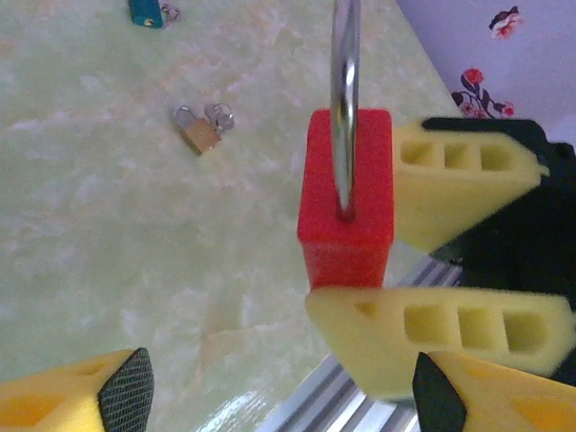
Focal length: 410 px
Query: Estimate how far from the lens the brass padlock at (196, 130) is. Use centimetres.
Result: Around 33.0 centimetres
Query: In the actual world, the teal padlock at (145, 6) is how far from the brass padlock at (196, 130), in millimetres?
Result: Around 116 millimetres
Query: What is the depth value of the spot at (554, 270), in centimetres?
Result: Around 13.6 centimetres
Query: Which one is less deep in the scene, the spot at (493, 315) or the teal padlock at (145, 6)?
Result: The spot at (493, 315)
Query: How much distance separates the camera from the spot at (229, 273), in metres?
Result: Around 0.316 metres
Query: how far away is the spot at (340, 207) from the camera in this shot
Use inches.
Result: Around 3.4 inches
